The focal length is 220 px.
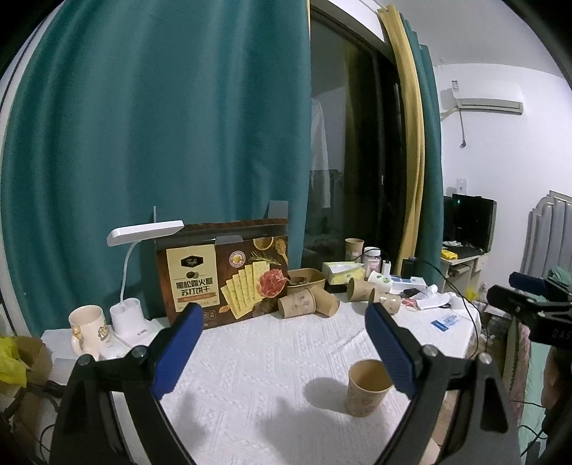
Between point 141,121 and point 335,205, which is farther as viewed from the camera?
point 335,205

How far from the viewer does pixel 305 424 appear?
10.12 inches

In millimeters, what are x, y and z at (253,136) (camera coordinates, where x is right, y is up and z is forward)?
(-86, 312, 583)

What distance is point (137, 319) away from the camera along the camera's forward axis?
16.95 inches

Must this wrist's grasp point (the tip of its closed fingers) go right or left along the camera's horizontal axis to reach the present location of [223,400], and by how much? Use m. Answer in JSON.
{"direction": "left", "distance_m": 0.101}

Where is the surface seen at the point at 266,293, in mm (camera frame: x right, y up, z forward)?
(-45, -131, 578)

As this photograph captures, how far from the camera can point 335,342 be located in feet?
1.53

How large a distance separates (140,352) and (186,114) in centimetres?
57.1

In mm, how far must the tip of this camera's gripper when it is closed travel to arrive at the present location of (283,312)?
455

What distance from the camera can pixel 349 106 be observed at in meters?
1.28

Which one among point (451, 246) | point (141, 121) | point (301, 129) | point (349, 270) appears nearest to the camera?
point (141, 121)

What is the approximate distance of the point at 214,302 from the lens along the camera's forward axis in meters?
0.50

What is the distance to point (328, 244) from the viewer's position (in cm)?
155.7

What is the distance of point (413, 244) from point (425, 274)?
20.2 centimetres

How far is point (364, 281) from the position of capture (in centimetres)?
64.7

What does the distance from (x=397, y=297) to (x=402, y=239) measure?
65.5 centimetres

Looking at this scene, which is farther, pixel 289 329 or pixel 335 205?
pixel 335 205

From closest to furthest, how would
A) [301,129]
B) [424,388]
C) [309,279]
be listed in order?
[424,388] → [301,129] → [309,279]

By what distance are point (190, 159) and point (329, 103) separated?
53.30 inches

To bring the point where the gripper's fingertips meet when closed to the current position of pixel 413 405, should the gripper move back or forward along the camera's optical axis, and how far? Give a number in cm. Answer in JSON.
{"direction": "back", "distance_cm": 8.5}

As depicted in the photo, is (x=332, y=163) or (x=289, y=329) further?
(x=332, y=163)

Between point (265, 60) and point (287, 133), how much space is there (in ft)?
0.85

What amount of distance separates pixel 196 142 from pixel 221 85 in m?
0.19

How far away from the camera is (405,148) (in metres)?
1.04

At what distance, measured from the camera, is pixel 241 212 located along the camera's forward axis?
657mm

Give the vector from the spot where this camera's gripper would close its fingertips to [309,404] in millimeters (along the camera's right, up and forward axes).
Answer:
(44, -234, 168)

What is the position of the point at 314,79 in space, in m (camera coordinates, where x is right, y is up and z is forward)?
(0.242, 1.278, 1.349)
